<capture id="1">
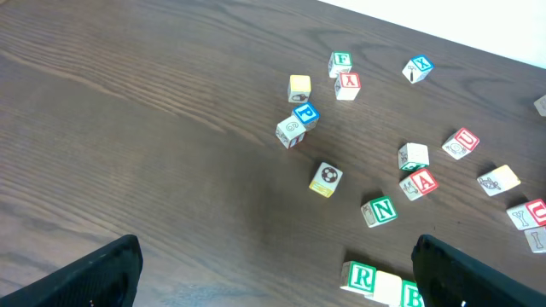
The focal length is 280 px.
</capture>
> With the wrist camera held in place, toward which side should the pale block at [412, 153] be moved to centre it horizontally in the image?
left
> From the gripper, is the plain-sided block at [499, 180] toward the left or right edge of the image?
right
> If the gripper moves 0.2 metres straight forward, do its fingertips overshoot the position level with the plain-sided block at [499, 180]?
no
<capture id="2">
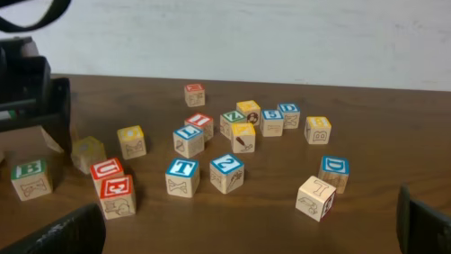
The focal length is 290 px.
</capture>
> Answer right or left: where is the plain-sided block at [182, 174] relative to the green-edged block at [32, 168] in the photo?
right
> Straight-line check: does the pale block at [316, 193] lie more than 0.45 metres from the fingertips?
no
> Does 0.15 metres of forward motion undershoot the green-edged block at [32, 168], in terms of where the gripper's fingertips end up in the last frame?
yes
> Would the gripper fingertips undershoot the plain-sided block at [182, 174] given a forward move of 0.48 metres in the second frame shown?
no
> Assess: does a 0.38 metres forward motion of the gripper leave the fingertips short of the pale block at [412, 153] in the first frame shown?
no
